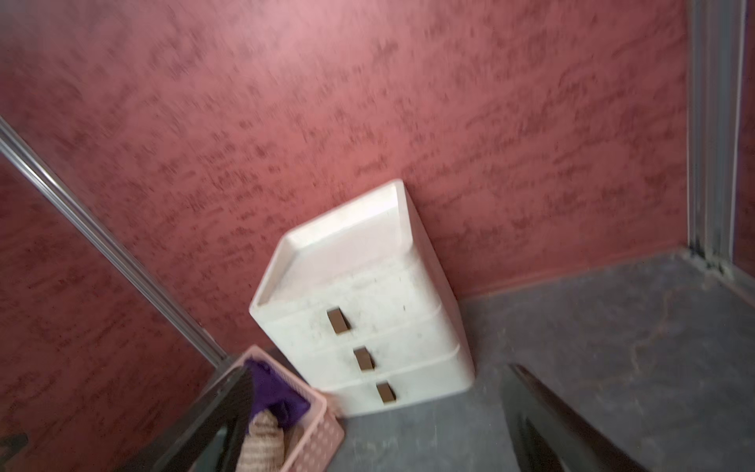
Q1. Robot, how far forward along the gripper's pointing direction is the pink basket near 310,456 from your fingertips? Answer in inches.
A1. 6.2

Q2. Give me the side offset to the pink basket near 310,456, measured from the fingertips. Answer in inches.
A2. 3.8 to the left

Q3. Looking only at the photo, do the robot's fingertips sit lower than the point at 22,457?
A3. no

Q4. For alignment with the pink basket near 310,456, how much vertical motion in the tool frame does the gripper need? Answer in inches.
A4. 15.0 down

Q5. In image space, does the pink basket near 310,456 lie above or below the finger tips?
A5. below

